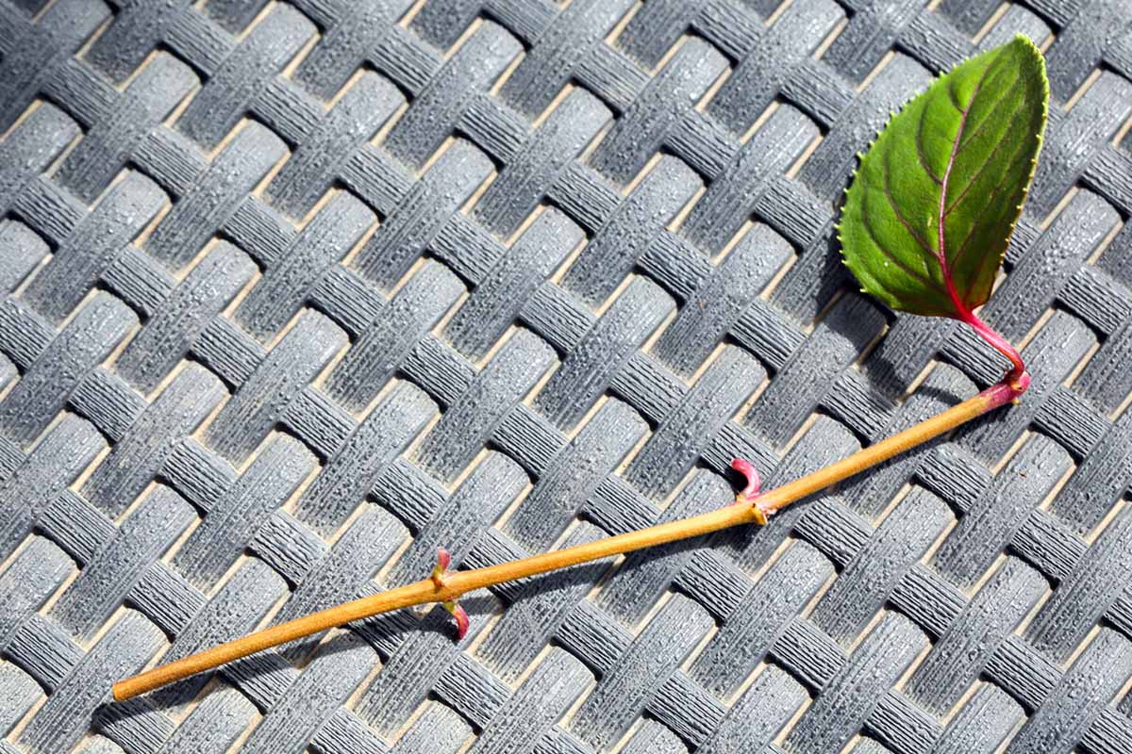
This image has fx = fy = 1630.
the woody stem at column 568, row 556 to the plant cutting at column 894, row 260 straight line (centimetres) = 5.3
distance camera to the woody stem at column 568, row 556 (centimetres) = 19.5
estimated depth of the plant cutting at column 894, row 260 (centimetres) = 19.7
